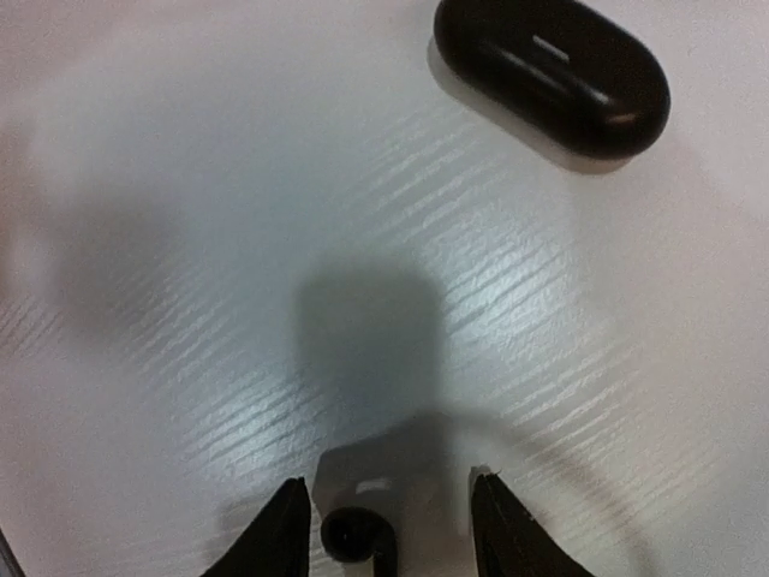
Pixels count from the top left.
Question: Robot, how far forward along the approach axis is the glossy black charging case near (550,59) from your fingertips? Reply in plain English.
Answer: Moving straight along its axis, the tool tip reaches the level of the glossy black charging case after 1.3 inches.

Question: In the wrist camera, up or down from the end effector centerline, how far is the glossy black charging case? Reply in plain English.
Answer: Viewed through the wrist-mounted camera, the glossy black charging case is displaced vertically from the gripper's boresight by 4.0 inches up.

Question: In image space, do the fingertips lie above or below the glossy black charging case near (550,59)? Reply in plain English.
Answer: The fingertips appear below the glossy black charging case near (550,59) in the picture.

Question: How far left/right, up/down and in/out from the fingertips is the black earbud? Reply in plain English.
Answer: For the tool tip to get to the black earbud, move it 0.3 inches to the left, 0.2 inches down and 0.3 inches back.

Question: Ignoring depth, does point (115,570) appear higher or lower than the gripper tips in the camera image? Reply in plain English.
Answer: In the camera image, point (115,570) appears lower than the gripper tips.

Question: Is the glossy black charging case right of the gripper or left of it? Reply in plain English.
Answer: The lateral correction needed for the glossy black charging case is to the right.

